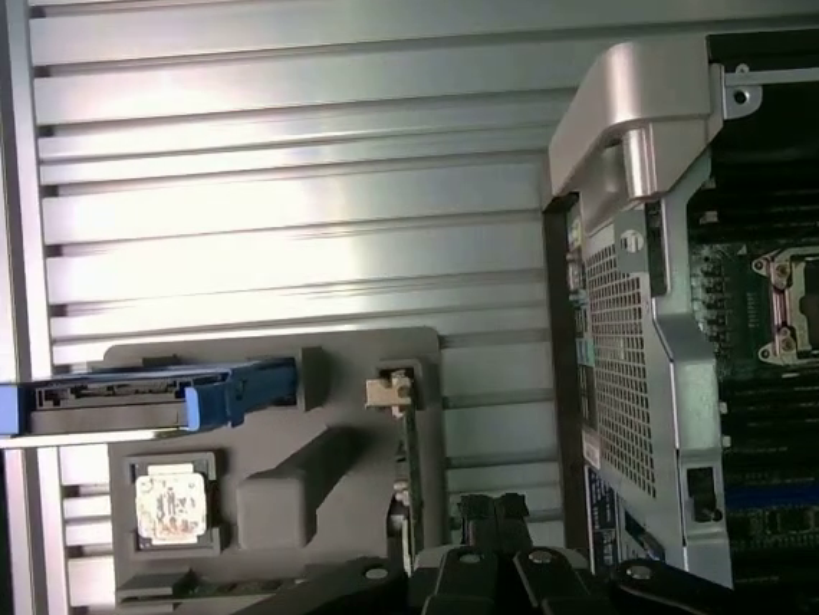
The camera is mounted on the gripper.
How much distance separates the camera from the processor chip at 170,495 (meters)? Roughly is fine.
0.35 meters
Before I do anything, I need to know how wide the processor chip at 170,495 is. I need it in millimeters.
44 millimeters
